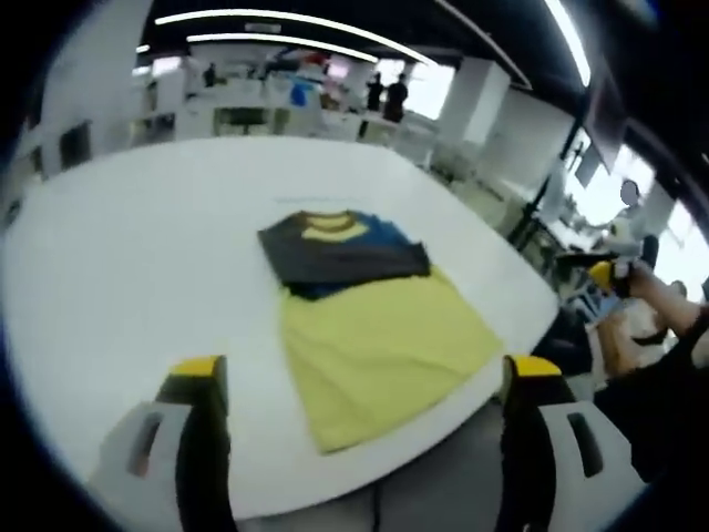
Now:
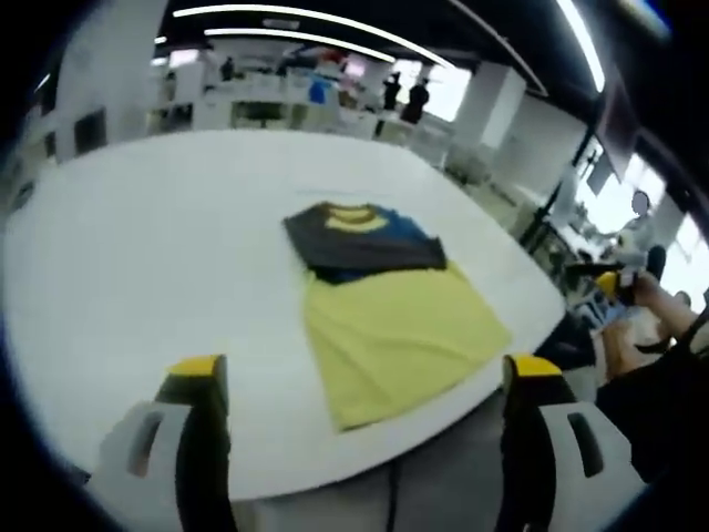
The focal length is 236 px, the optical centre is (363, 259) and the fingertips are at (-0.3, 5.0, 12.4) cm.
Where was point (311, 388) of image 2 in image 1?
[291, 410]
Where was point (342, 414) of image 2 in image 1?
[322, 437]
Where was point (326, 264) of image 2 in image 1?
[300, 279]
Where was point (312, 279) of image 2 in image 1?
[287, 296]
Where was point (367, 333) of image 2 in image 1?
[347, 350]
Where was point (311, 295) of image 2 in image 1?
[287, 312]
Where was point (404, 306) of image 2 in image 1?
[386, 319]
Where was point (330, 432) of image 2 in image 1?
[313, 455]
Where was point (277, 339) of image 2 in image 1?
[253, 361]
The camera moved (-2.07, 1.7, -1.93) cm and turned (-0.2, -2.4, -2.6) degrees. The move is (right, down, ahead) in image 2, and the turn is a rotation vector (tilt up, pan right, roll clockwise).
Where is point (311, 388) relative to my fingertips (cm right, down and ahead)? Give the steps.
Same point in image 1: (291, 410)
Lens distortion: too large to triangulate
Depth by eye ≈ 24.4 cm
Right of the camera ≈ -6.1 cm
Down from the camera ≈ 15.2 cm
Offset = (right, down, depth) − fingertips = (-6.1, 15.2, 24.4) − (-0.3, 5.0, 12.4) = (-5.8, 10.2, 12.0) cm
If I closed now, would that point be between the fingertips? no
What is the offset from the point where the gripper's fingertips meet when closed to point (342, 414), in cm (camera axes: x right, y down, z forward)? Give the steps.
Same point in image 1: (322, 437)
Lens distortion: too large to triangulate
Depth by eye ≈ 22.9 cm
Right of the camera ≈ -2.4 cm
Down from the camera ≈ 17.9 cm
Offset = (right, down, depth) − fingertips = (-2.4, 17.9, 22.9) − (-0.3, 5.0, 12.4) = (-2.1, 12.9, 10.5) cm
If I closed now, would that point be between the fingertips? no
